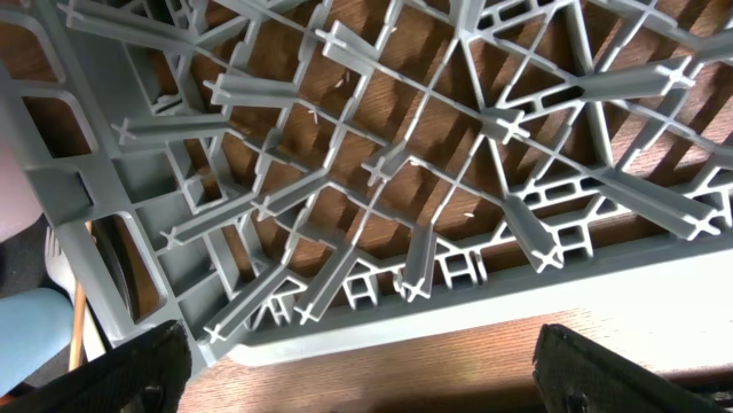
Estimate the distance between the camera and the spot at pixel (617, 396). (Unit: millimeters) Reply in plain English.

I'd estimate 67 millimeters.

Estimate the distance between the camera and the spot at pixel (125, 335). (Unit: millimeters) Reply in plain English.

I'd estimate 193 millimeters.

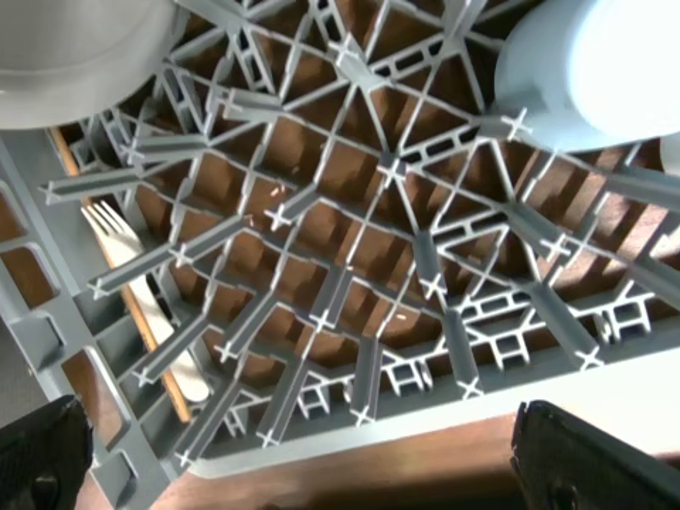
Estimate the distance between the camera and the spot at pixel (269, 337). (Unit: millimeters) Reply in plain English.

I'd estimate 322 millimeters.

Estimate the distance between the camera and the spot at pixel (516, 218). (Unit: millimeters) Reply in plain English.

I'd estimate 254 millimeters.

